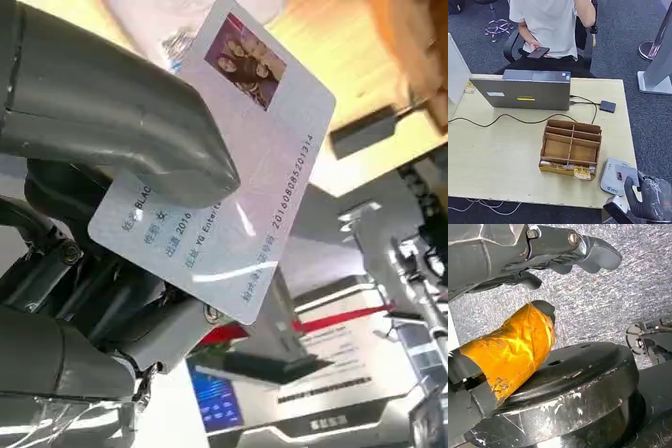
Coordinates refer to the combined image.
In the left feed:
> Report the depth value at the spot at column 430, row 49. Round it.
About 0.2 meters
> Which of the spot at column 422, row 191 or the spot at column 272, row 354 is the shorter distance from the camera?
The spot at column 272, row 354
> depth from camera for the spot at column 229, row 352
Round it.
About 1.4 meters
